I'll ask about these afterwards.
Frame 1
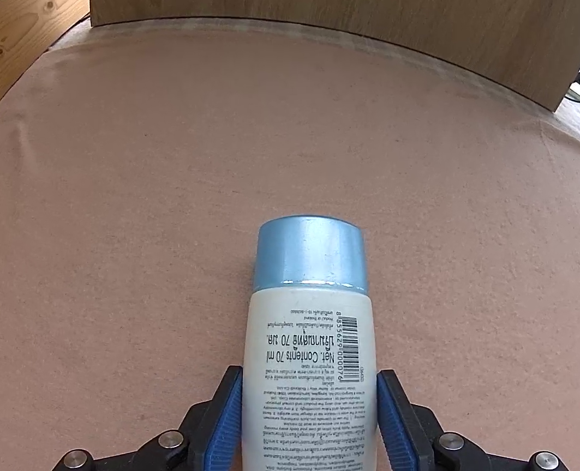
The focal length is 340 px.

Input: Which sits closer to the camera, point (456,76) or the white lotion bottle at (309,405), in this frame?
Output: white lotion bottle at (309,405)
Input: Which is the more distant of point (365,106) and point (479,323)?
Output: point (365,106)
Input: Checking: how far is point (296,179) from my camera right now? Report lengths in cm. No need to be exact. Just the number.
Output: 17
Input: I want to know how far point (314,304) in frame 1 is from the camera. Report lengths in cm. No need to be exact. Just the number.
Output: 10
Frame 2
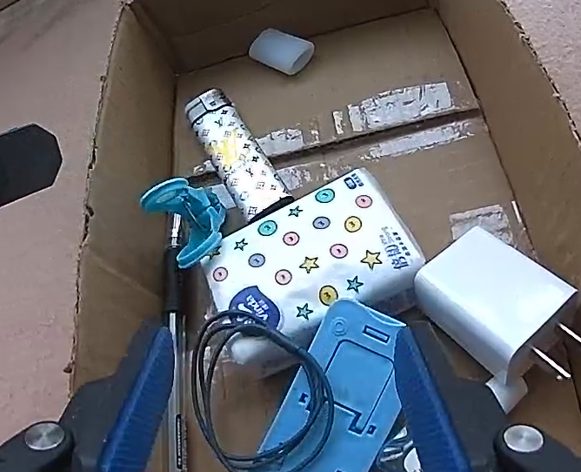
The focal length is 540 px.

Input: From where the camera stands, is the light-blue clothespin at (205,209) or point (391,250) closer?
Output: point (391,250)
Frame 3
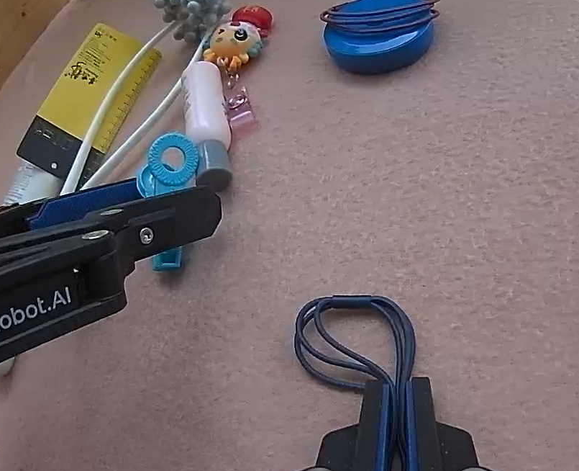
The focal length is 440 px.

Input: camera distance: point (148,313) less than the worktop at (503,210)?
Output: no
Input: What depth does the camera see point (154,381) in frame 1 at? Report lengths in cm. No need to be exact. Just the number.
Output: 11
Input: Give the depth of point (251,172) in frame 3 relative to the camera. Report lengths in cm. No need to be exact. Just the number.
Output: 18
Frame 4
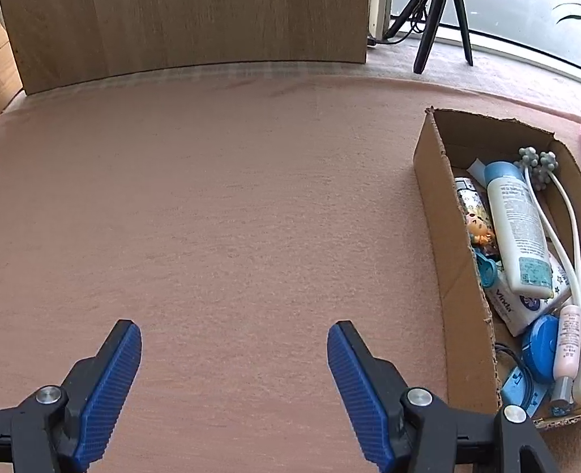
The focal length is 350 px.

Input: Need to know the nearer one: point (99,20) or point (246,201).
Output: point (246,201)
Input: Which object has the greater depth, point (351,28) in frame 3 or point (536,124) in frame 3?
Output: point (351,28) in frame 3
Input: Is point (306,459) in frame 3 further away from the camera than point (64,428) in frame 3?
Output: no
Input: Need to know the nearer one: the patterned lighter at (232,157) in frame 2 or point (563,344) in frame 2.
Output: point (563,344) in frame 2
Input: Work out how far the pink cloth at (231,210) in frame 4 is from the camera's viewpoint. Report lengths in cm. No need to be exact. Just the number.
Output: 28
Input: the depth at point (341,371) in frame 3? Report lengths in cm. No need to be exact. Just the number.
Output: 13
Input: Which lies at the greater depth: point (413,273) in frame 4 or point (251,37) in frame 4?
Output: point (251,37) in frame 4
